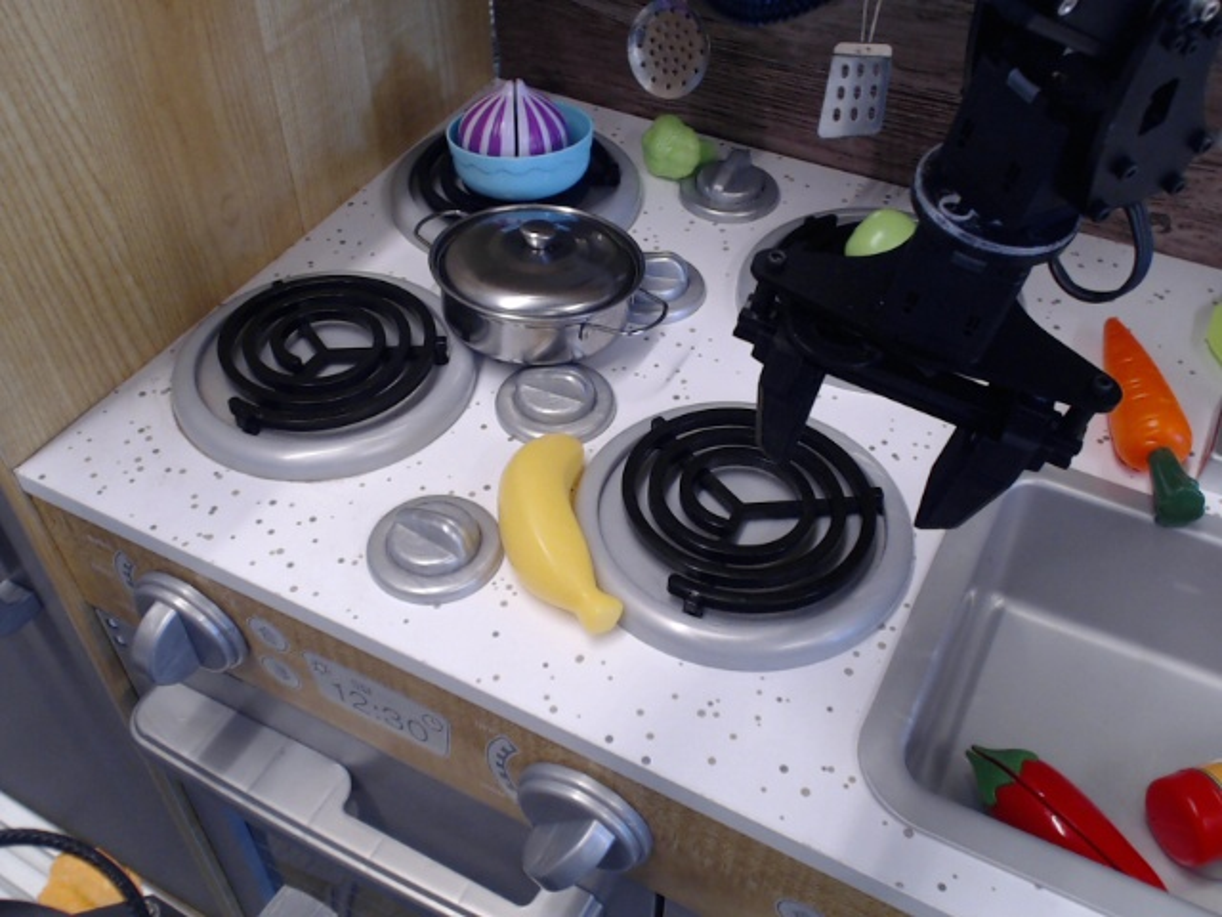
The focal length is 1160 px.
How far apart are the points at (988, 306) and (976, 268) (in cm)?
1.2
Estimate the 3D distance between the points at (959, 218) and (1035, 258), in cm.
2.0
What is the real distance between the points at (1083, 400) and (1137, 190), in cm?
6.1
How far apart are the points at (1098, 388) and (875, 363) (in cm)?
5.8
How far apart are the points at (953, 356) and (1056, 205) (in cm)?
5.1
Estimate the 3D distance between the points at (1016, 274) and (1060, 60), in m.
0.05
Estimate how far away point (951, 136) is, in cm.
26.9
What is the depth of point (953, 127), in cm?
26.8
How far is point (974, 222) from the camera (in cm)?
26.9
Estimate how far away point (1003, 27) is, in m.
0.26
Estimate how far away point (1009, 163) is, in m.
0.26
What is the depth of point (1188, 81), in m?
0.23
